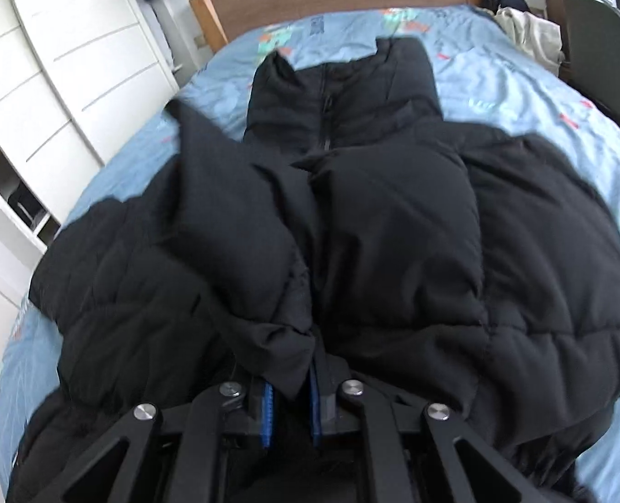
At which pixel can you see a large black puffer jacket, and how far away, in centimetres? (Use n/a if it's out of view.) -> <387, 227>, 11.6cm
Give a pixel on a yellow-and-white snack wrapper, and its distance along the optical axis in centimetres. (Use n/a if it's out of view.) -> n/a
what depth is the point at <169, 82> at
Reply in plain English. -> Looking through the camera, the point at <169, 82> is about 125.7cm away.
